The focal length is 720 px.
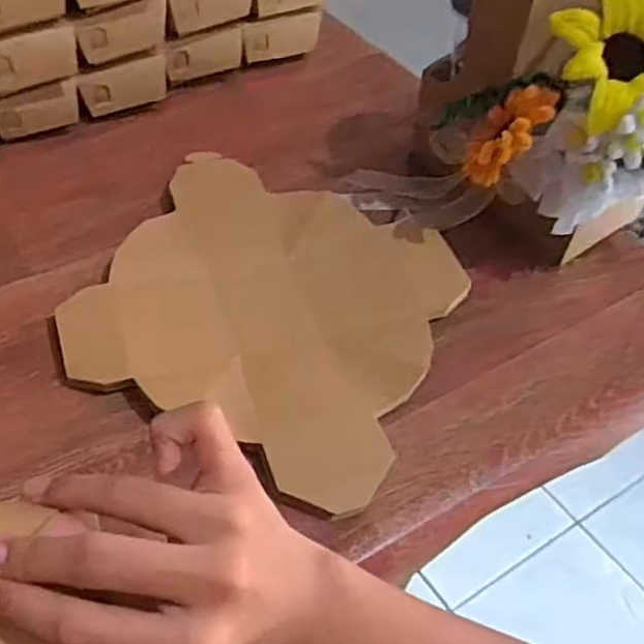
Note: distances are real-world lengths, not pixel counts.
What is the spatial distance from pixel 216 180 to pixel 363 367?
0.727ft

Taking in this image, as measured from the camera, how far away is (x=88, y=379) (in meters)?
0.489

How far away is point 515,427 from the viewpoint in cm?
52.3

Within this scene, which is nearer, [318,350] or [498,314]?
[318,350]

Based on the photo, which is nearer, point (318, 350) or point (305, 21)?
point (318, 350)

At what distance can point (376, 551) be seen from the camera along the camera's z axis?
452 millimetres

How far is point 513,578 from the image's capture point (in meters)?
1.271

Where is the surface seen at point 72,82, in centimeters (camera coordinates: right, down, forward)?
(-23.3, -22.4, 65.7)

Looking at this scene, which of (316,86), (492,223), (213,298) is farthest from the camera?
(316,86)

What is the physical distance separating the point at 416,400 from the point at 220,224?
0.218 meters

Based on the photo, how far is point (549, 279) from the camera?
1.989 ft

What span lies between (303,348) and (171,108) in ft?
1.171

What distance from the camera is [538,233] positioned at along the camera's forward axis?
23.77 inches

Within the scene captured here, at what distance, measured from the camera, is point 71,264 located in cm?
57.2

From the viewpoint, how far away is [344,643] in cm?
30.5

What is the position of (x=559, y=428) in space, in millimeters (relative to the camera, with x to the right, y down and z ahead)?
(160, 75, 527)

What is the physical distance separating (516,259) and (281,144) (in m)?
0.243

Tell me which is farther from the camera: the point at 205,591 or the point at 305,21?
the point at 305,21

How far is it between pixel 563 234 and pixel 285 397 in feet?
0.837

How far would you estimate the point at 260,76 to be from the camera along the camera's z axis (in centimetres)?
79.6

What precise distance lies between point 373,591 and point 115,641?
135 millimetres

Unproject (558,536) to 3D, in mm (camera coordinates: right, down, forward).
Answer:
(398, 372, 1303)

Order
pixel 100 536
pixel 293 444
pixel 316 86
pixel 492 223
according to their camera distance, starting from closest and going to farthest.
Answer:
pixel 100 536 → pixel 293 444 → pixel 492 223 → pixel 316 86
